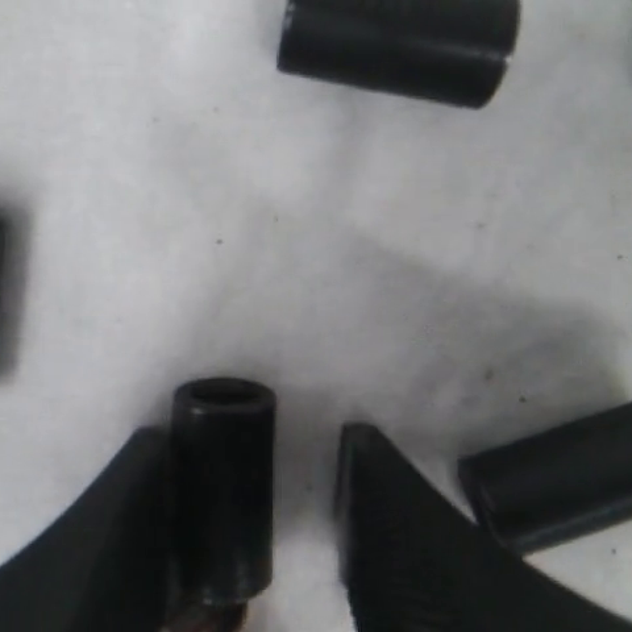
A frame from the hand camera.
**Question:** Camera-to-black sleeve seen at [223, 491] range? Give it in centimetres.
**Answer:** ~10.4 cm

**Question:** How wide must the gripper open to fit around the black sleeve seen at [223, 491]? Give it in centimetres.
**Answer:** ~1.6 cm

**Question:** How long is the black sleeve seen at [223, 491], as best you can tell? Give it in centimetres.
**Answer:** ~3.7 cm

